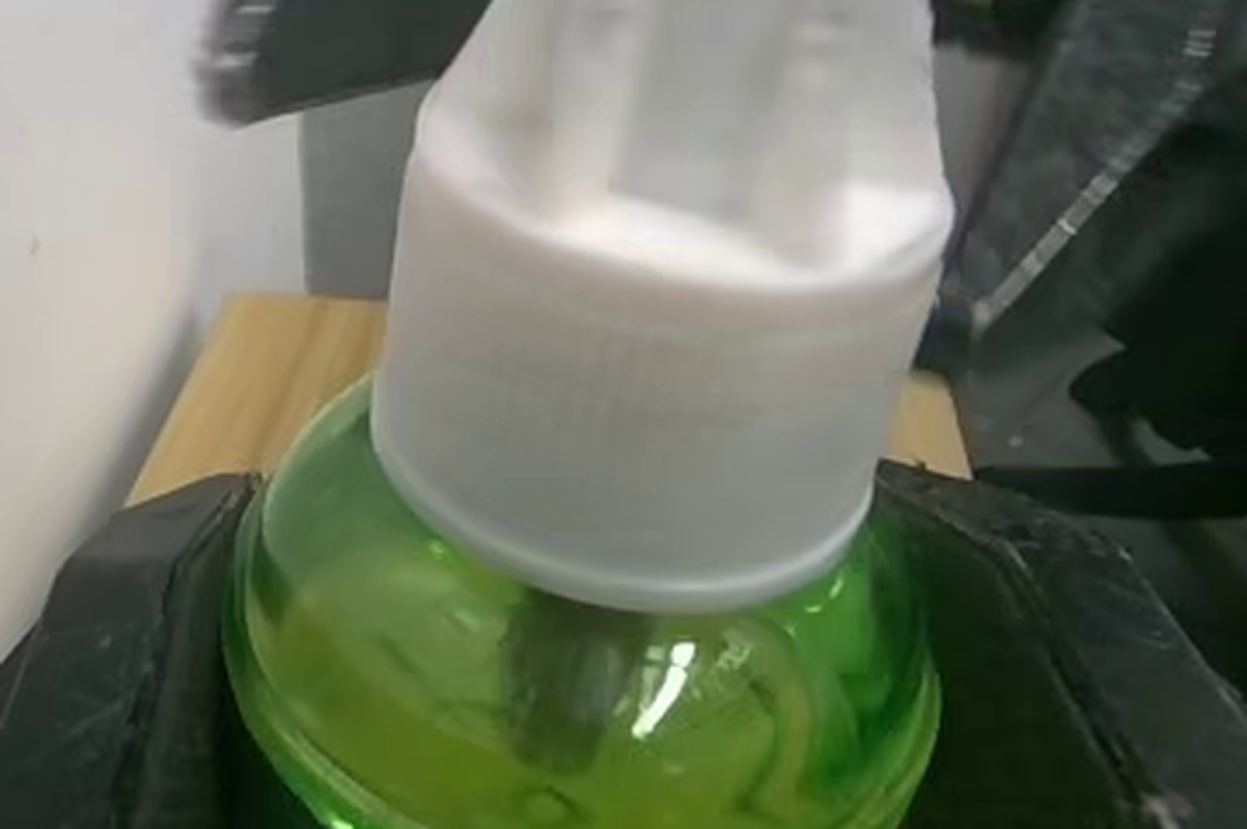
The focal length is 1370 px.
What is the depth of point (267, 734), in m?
0.071
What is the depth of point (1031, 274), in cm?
7.6
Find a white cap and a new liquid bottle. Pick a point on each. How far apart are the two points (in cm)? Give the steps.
White cap: at (675, 226), depth ≈ 6.0 cm
New liquid bottle: at (575, 647), depth ≈ 6.7 cm
Gap in the image plane ≈ 2.0 cm
Depth gap = 6.7 − 6.0 = 0.7 cm
Total distance = √(gap in the image plane² + depth gap²) = √(2.0² + 0.7²) = 2.1 cm
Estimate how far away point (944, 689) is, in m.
0.076
